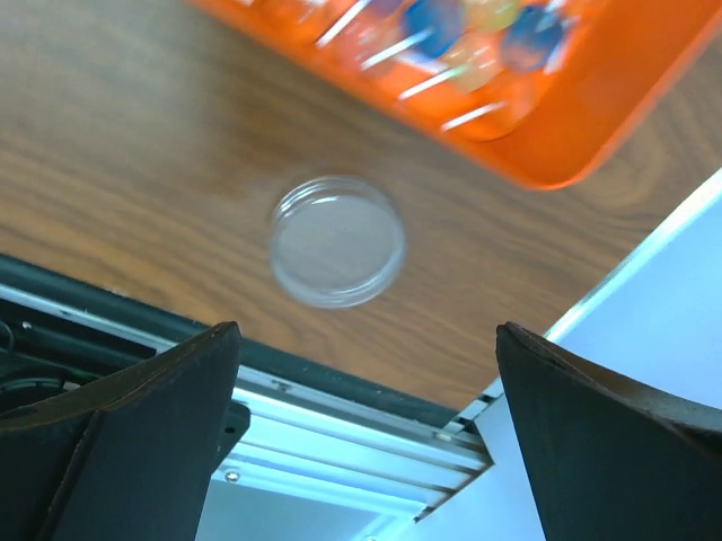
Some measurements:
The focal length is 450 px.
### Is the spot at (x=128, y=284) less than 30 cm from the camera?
yes

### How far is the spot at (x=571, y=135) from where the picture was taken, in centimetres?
approx. 16.5 cm

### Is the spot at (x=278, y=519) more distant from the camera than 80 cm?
no

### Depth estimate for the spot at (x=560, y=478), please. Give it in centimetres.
approx. 10.0 cm

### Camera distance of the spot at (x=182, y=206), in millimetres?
approx. 198 mm

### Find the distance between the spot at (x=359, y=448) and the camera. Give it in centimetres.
approx. 32.3 cm

